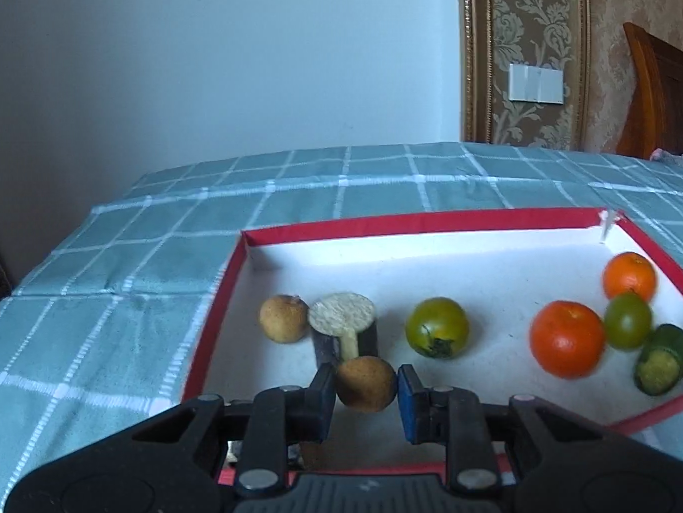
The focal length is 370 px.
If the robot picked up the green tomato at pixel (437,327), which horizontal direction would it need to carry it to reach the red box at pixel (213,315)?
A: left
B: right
A: left
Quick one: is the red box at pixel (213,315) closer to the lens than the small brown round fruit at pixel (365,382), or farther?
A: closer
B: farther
B: farther
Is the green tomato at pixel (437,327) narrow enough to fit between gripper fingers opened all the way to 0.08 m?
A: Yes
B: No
A: Yes
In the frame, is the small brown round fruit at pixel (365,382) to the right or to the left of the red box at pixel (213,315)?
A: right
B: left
A: right
